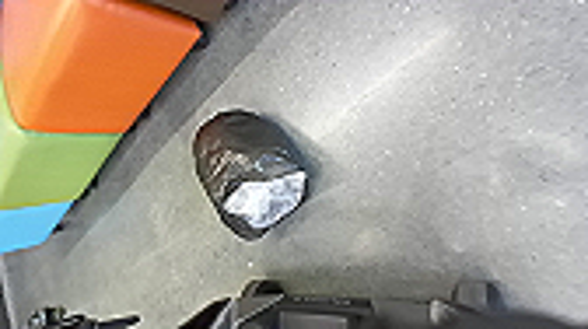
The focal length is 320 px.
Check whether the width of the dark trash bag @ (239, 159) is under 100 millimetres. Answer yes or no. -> no
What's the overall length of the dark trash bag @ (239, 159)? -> 337 millimetres
